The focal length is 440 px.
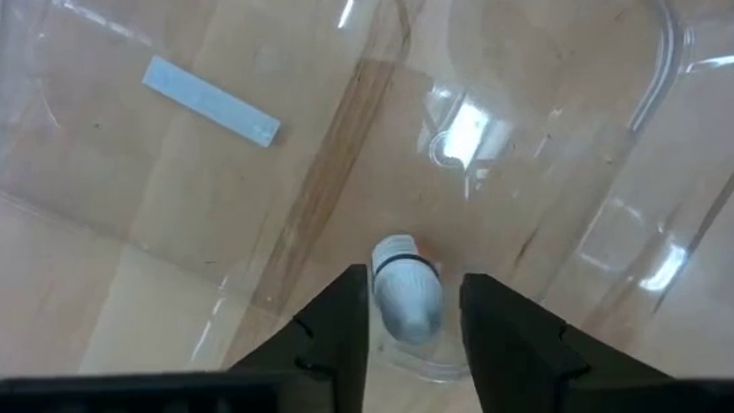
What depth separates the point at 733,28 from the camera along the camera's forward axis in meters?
0.129

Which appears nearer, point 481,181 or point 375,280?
point 375,280

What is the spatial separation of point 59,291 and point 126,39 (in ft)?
0.271

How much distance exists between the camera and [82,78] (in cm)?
12.9

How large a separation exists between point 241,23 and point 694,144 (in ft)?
0.480

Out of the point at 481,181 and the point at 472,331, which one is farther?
the point at 481,181

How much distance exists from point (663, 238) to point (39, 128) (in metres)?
0.201

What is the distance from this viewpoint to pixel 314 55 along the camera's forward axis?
129 millimetres

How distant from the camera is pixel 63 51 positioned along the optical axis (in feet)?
0.417

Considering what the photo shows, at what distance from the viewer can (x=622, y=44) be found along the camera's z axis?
0.130m

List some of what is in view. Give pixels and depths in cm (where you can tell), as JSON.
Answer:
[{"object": "clear plastic tray", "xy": [216, 166]}, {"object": "small food coloring bottle", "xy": [405, 287], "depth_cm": 10.4}, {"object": "pale label strip", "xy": [210, 102], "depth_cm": 13.1}]

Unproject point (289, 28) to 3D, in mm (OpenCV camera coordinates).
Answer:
(-22, -52, 127)

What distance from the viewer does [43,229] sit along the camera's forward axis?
137mm

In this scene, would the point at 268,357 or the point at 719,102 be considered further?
the point at 719,102

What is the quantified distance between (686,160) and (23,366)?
23.0cm

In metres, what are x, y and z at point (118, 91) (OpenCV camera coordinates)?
(-0.073, -0.034, 0.130)

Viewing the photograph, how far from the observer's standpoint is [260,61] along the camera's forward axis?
0.129 meters

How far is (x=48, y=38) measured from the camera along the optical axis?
12.6 centimetres
